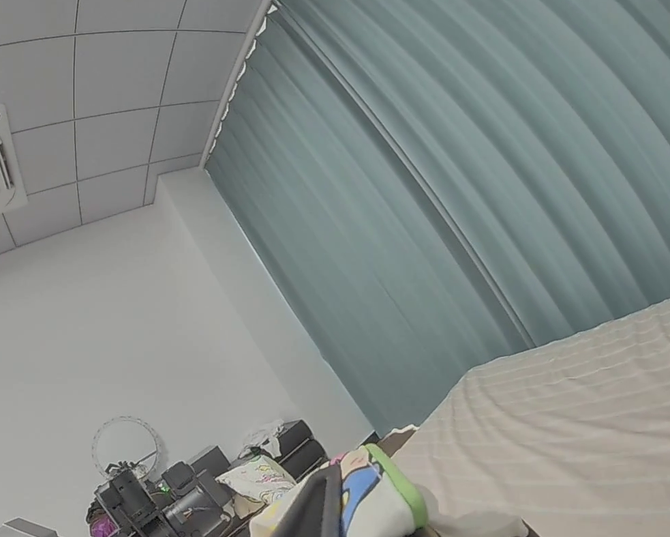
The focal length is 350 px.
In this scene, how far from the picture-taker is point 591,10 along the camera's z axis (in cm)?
96.4

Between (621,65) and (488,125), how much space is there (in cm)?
60.3

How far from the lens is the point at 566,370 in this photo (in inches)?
41.23

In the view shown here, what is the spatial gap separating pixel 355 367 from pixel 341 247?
959 millimetres

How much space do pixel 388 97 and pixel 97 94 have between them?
69.17 inches

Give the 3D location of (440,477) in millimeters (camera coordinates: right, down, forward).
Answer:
(327, 642, 959)

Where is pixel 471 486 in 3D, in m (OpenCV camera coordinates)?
(0.373, 0.589, 0.819)

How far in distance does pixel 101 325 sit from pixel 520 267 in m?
2.903

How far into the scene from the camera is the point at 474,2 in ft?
4.097

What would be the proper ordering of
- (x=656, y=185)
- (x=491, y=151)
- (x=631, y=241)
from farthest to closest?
(x=491, y=151)
(x=631, y=241)
(x=656, y=185)

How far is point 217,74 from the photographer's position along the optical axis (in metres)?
2.339

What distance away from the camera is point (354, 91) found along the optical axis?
182.6cm

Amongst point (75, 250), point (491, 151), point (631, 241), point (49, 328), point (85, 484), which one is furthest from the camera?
point (75, 250)

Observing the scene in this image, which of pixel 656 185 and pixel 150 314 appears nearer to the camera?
pixel 656 185

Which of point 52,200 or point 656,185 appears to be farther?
point 52,200

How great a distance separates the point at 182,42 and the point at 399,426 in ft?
10.029

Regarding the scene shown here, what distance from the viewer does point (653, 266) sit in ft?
3.659

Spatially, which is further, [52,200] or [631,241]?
[52,200]

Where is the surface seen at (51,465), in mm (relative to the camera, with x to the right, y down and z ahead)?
(-2003, 1353, 1841)

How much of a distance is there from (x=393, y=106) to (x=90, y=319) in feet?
8.689

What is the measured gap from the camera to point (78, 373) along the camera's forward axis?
87.47 inches

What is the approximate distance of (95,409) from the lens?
7.122 feet

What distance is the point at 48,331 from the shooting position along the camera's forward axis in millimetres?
2235
